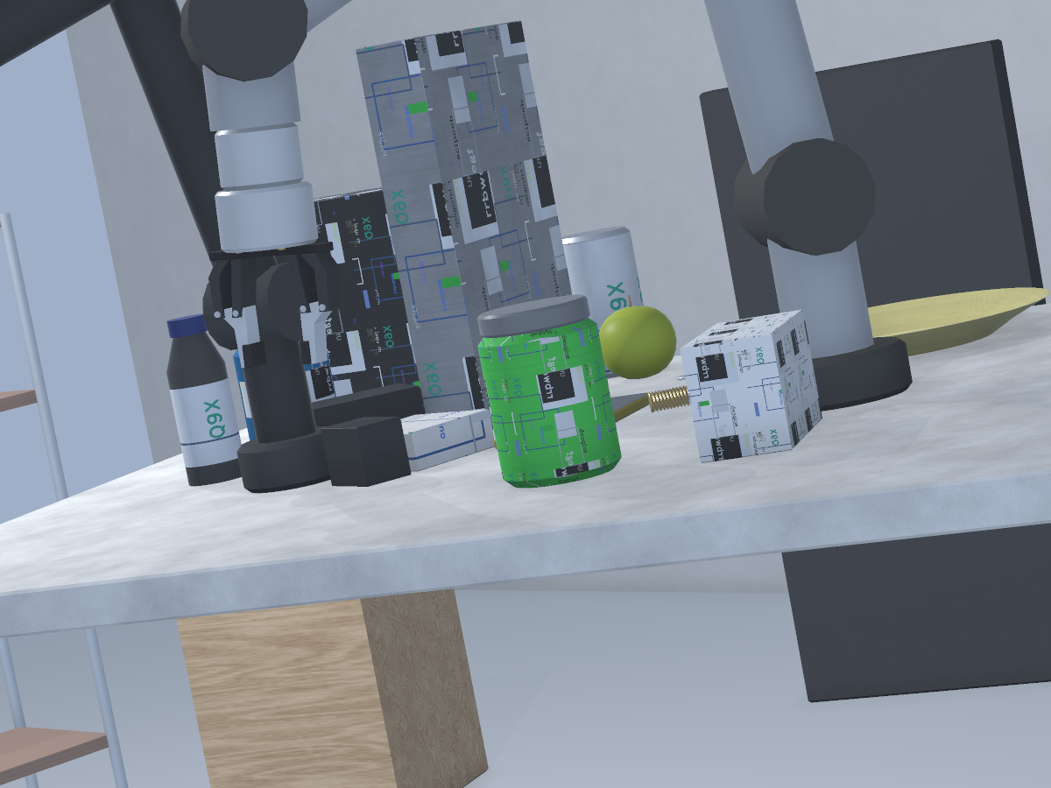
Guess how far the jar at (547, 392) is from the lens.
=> 1.95 m
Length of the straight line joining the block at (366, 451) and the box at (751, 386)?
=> 0.33 m
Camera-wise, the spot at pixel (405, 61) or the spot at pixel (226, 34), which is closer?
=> the spot at pixel (226, 34)
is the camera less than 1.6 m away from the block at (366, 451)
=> no
